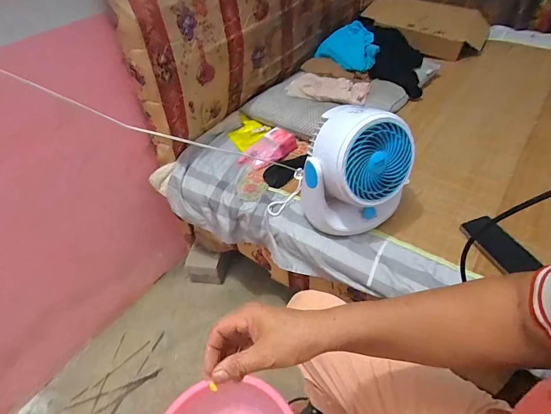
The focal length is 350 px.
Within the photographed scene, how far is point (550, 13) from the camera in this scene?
2.05 m

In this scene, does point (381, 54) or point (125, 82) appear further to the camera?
point (381, 54)

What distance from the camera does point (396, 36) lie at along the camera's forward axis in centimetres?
124.8

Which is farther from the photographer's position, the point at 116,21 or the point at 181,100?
the point at 181,100

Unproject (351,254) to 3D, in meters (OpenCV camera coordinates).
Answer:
(0.167, 0.105, 0.762)

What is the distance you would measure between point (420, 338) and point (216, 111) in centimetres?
84.5

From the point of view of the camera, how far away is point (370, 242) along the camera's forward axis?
778mm

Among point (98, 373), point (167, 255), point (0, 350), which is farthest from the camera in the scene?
point (167, 255)

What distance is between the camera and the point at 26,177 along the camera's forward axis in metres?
0.77

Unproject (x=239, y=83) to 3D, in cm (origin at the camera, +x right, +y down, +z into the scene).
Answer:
(-11.1, -37.9, 106.3)

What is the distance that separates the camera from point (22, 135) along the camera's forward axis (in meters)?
0.71

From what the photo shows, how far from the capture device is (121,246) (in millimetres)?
1015

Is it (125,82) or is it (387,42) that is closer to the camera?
(125,82)

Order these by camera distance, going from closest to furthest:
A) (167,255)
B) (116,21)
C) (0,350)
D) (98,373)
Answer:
(116,21)
(0,350)
(98,373)
(167,255)

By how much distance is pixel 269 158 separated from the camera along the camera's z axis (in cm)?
100.9

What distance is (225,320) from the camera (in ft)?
1.21

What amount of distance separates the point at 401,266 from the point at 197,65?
2.256ft

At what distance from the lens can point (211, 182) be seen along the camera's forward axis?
949mm

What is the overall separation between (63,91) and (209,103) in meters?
0.38

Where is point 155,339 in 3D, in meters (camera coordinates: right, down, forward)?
(-0.359, 0.398, 1.040)

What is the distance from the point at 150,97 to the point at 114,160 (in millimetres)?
196

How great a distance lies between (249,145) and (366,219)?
0.46 metres

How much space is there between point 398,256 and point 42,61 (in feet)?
2.63
